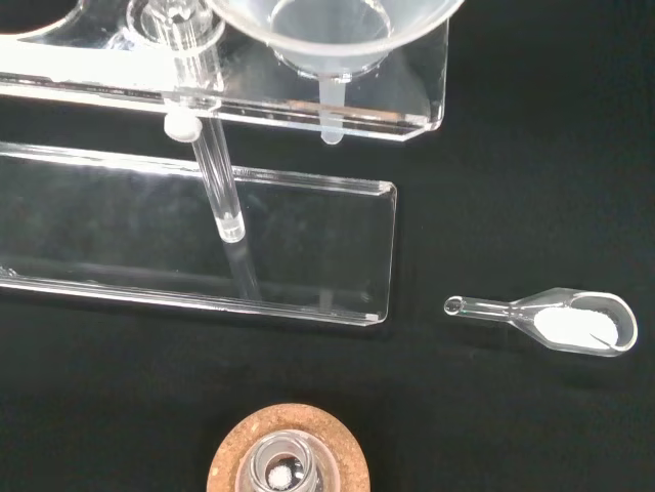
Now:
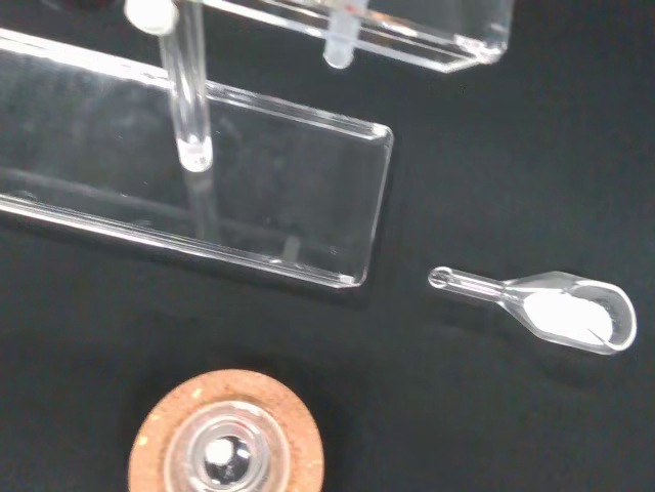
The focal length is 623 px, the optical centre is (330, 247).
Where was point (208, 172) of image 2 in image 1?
[243, 242]
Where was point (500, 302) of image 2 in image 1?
[510, 321]
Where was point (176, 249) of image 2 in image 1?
[224, 309]
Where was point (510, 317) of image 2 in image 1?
[521, 333]
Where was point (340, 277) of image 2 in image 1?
[366, 316]
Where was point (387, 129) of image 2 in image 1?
[391, 184]
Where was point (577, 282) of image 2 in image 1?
[576, 295]
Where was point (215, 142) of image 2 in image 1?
[246, 216]
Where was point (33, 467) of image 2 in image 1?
out of view
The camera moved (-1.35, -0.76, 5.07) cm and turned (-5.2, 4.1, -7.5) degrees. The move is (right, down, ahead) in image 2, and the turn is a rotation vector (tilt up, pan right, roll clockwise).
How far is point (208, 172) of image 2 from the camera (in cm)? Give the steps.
In image 1: (243, 242)
Lens distortion: small
With the camera's turn undone = (243, 242) rotated by (5.2, -4.1, 7.5) degrees = (202, 170)
Parallax in x = 202 - 208 = -6 px, too small to triangulate
Estimated depth: about 32.9 cm
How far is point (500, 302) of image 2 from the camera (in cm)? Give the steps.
In image 1: (510, 321)
Lens distortion: small
With the camera's turn undone = (510, 321) rotated by (5.2, -4.1, 7.5) degrees = (454, 283)
Parallax in x = 454 - 500 = -46 px
Pixels from centre = 454 - 330 = 124 px
Depth = (focal length * move right - pixels from centre * move ahead) / parallax = (623 * (-1.35) - 124 * 5.07) / (-46) = (-841.05 - 628.68) / (-46) = -1469.73 / (-46) = 32.0 cm
